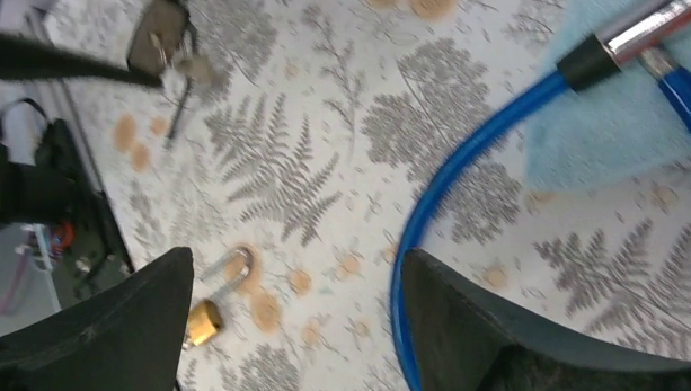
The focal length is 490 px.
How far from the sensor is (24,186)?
0.45 m

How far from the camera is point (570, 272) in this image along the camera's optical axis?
266mm

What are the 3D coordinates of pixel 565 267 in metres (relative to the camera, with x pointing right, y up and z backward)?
(0.115, -0.038, -0.267)

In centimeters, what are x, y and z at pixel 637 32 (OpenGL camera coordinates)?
(13.1, 7.4, -23.2)

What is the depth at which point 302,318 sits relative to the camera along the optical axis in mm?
347

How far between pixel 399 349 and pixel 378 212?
8.8 cm

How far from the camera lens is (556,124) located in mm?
260

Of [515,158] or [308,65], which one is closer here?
[515,158]

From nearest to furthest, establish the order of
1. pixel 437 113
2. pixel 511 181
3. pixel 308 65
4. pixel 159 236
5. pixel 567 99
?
pixel 567 99, pixel 511 181, pixel 437 113, pixel 308 65, pixel 159 236

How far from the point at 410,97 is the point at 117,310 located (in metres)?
0.26

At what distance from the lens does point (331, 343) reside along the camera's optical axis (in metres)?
0.33

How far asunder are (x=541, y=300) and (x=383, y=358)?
0.336 ft

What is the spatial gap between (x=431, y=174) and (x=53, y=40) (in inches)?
21.13

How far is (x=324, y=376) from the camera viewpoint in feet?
1.09

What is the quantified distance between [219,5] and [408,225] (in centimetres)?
27.3

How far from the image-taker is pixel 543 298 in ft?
0.89

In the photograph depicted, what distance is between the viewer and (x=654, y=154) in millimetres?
239

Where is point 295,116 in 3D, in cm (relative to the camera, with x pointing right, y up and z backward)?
(-3.8, 6.0, -37.0)

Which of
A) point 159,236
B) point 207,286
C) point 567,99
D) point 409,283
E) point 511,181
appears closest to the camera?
point 409,283

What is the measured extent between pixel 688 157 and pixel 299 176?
0.23 m

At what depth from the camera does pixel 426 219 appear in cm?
29.9

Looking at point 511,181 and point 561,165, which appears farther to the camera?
point 511,181

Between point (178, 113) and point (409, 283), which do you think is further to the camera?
point (178, 113)
